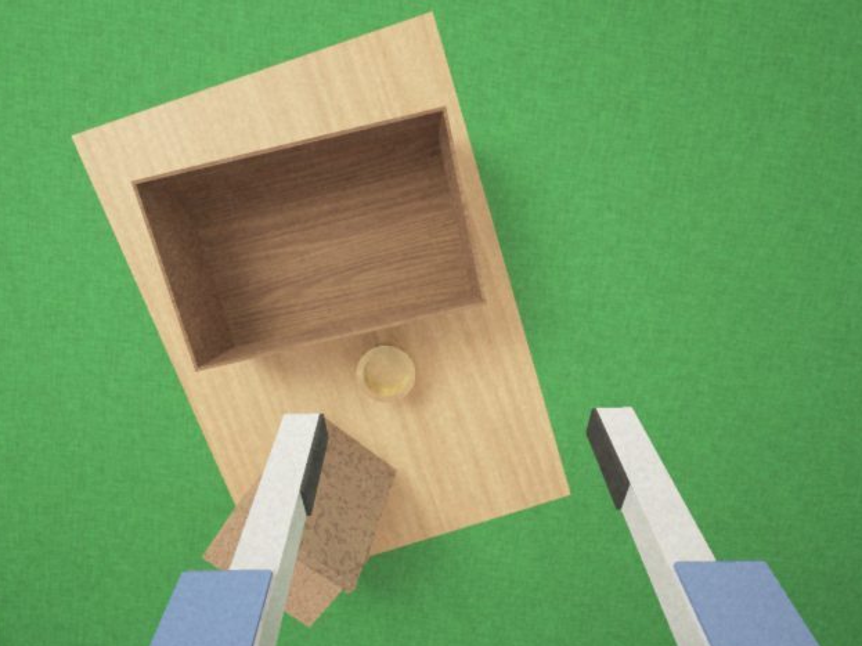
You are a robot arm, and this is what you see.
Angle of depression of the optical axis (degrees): 80°
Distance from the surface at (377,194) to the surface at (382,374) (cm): 12.0 cm
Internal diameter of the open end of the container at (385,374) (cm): 3.0 cm
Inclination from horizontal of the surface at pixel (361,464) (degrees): 70°
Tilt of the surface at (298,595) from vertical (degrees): 90°
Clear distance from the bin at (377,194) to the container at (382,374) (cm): 1.7 cm
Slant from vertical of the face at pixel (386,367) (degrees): 90°
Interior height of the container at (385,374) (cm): 1.4 cm
